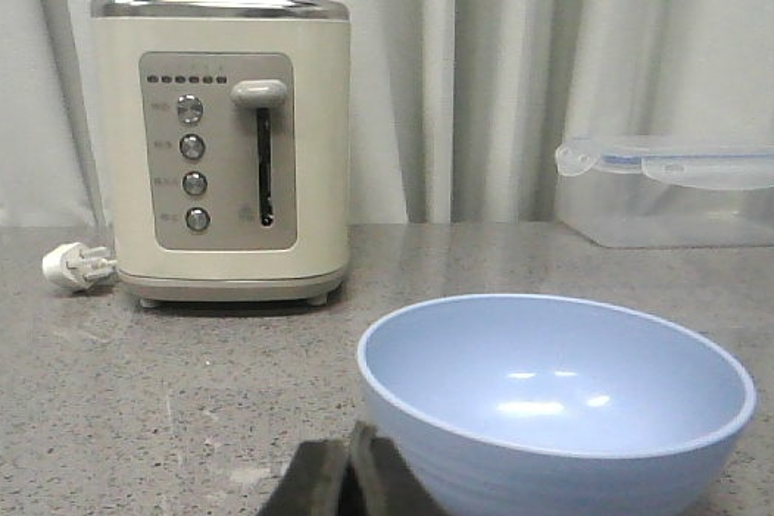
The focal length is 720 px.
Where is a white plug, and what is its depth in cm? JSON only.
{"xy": [75, 265], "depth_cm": 47.7}
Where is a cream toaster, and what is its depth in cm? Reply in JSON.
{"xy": [227, 91], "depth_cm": 39.7}
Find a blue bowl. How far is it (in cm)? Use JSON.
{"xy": [564, 422], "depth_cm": 30.9}
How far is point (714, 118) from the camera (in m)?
0.696
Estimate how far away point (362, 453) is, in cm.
11.1
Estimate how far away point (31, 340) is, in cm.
41.7
